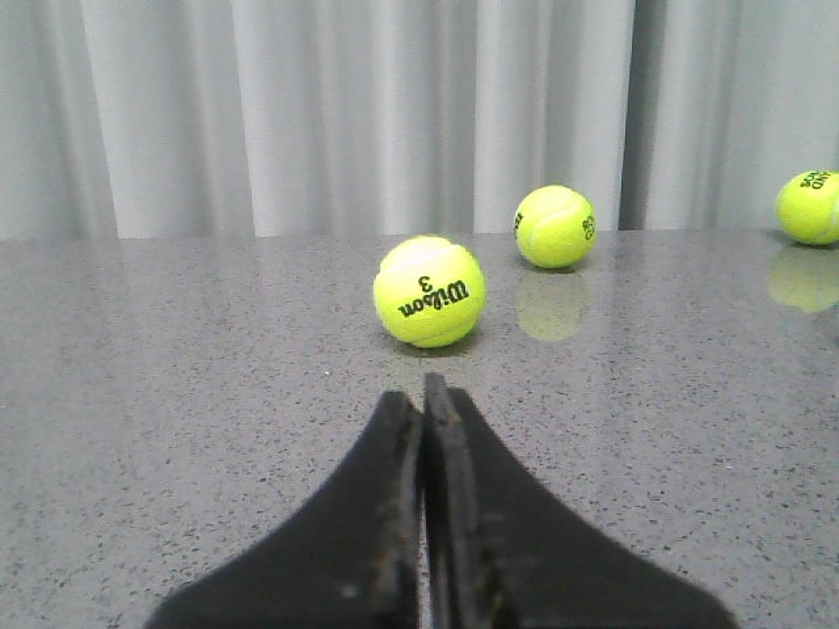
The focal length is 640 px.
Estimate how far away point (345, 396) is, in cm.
33.5
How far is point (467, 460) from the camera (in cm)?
8.6
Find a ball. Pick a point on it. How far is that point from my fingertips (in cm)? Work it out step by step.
Where the fingertips would meet: at (418, 471), depth ≈ 11.6 cm
Ball: at (429, 291), depth ≈ 35.8 cm
Ahead = object depth - fingertip depth = 35.8 - 11.6 = 24.2 cm
Right of the fingertips ≈ 0.5 cm
Down from the fingertips ≈ -3.1 cm
Distance = sqrt(ahead^2 + right^2 + down^2) = sqrt(24.2^2 + 0.5^2 + (-3.1)^2) = 24.4 cm
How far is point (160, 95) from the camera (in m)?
0.622
